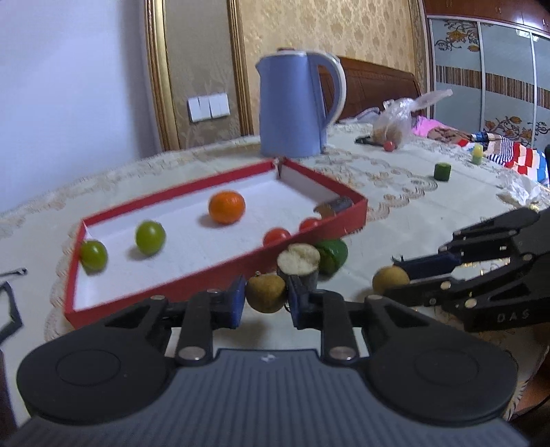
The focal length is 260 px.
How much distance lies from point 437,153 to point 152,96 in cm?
92.7

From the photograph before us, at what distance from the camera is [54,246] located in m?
0.289

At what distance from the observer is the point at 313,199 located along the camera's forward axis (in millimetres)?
347

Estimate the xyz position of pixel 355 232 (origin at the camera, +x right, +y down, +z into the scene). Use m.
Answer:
(0.098, 0.017, 0.273)

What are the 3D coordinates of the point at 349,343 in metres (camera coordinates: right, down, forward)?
(0.024, 0.037, 0.065)

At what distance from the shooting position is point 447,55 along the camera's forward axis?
219.6 cm

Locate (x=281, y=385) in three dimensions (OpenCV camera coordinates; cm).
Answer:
(0.3, 3.8, 4.9)

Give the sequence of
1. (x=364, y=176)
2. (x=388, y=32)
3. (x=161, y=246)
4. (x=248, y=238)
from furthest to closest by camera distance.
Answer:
(x=388, y=32), (x=364, y=176), (x=248, y=238), (x=161, y=246)

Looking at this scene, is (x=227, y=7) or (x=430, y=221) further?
(x=227, y=7)

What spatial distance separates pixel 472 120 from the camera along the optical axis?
226.0 cm

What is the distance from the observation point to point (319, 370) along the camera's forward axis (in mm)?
54

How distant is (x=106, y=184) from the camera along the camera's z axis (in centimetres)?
49.5

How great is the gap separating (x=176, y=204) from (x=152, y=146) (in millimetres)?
723

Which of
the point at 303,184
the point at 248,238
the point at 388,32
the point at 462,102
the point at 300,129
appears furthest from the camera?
the point at 462,102

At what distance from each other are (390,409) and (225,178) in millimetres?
361

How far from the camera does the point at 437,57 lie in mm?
2325

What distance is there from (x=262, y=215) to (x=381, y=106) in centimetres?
172.3

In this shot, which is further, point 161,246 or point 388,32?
point 388,32

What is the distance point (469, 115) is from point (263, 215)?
3439 millimetres

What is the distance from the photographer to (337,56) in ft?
4.241

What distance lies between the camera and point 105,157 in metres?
0.812

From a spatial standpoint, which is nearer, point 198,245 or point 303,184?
point 198,245

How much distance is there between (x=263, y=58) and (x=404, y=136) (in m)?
0.394
